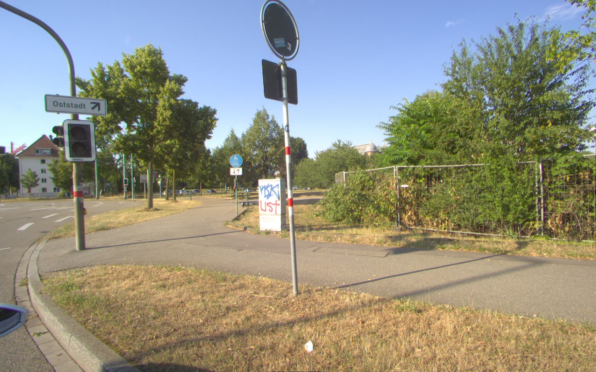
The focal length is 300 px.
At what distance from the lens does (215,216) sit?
580 inches

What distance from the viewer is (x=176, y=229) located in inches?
420

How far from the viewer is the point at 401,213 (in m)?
9.49

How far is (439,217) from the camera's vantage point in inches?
359

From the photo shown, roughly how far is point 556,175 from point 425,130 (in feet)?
13.2

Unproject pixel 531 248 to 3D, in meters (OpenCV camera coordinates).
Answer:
(4.46, 1.05, 5.83)

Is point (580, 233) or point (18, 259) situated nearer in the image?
point (18, 259)

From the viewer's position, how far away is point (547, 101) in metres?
6.87

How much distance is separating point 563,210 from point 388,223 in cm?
411

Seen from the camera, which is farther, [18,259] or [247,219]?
[247,219]

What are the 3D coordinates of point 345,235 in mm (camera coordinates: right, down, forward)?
(1190, 1062, 7641)

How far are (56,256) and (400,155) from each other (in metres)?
10.1

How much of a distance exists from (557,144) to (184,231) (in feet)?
35.2

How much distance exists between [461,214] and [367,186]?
3195mm

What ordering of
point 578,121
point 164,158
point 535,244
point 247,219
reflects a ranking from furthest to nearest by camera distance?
point 164,158, point 247,219, point 578,121, point 535,244

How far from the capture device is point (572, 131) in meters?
7.66

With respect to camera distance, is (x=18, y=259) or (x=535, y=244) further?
(x=18, y=259)

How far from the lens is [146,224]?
12.3 m

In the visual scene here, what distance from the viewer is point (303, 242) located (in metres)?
7.45

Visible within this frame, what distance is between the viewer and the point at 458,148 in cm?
903

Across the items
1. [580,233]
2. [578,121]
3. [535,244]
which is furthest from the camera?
[580,233]

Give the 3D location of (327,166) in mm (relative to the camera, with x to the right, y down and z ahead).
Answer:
(5947, -4972, 61733)

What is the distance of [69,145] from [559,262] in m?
66.2
